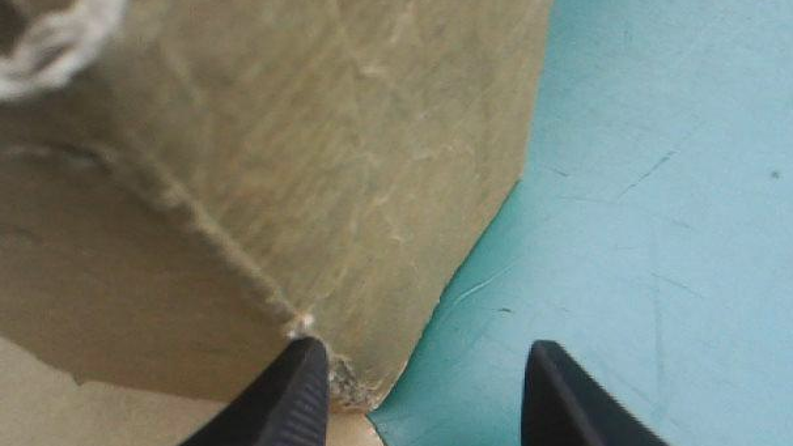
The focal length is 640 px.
Question: Would moving the gripper 2.6 inches in its pointing direction leave it still before the teal-green cover at x=681, y=168? (Y/N)
Answer: Y

Question: How far do I shift left or right to line up with the teal-green cover at x=681, y=168? In inches, please. Tell me briefly.
Answer: I'd say 3.6 inches to the right.

Question: Where does the teal-green cover at x=681, y=168 lie vertically with respect to the gripper's line of approach, according to the wrist camera? In inches, please. Tell me briefly.
Answer: 0.3 inches up in the tool frame.

